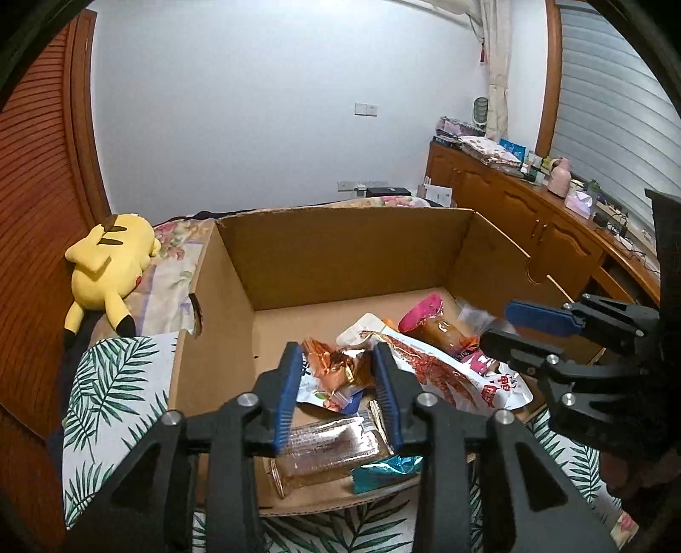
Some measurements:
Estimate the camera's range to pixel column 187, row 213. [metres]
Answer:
About 1.638m.
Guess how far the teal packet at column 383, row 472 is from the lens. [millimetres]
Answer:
Close to 147mm.
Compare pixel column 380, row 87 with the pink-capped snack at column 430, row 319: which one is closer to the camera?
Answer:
That's the pink-capped snack at column 430, row 319.
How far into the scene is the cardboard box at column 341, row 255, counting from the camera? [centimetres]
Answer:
The depth is 28.6cm.
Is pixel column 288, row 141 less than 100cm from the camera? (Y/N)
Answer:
N
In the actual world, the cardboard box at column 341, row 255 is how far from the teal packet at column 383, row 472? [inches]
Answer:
About 8.5in, straight-line.
